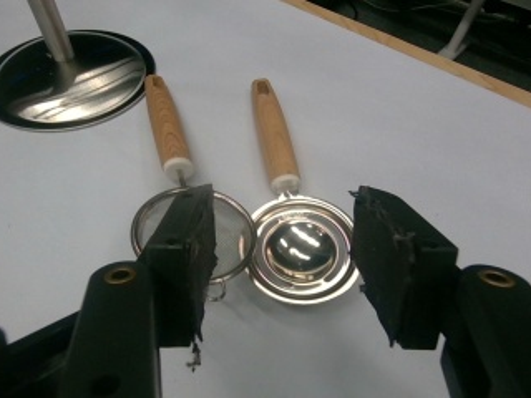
[request] how wide would u say the handle seen at (271,128) is
In millimeters, please. No need to be exact. Answer in JSON.
[reply] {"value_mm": 22}
[request] closest to cam between the handle seen at (271,128) and the small strainer seen at (234,231)? Answer in JSON.
[reply] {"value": "small strainer"}
